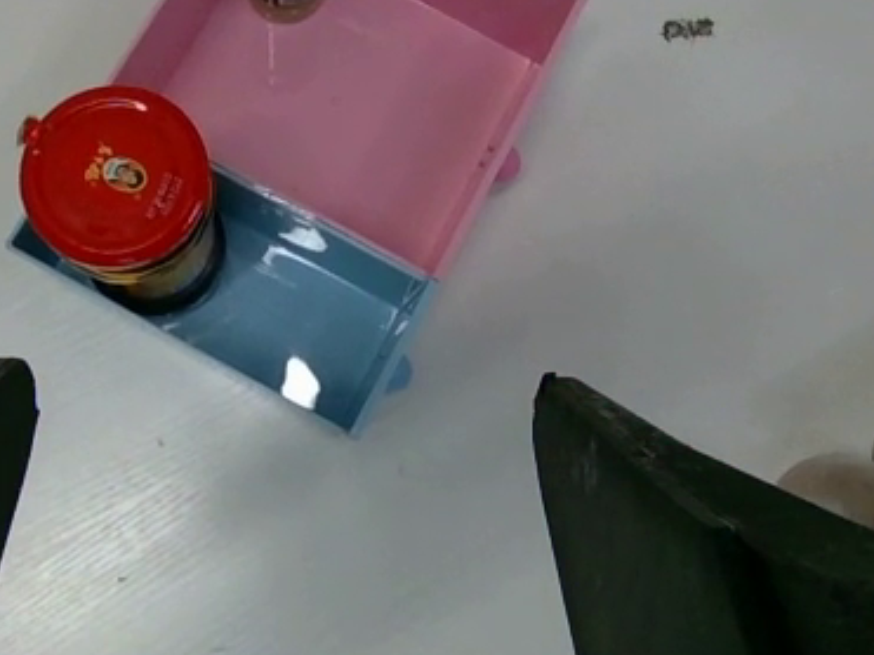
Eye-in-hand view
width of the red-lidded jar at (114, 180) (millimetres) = 64
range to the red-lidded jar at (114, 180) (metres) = 0.319
